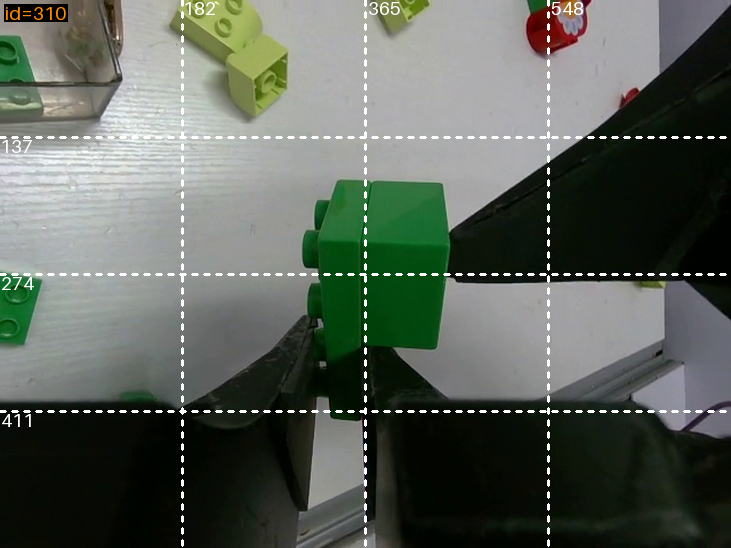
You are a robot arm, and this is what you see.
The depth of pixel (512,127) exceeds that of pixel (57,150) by 217mm.
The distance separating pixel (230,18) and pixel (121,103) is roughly 78mm.
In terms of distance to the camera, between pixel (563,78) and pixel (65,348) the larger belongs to pixel (563,78).
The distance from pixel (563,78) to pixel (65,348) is 531mm.
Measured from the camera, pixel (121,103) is 242mm away.
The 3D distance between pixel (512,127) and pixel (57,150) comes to 385mm.
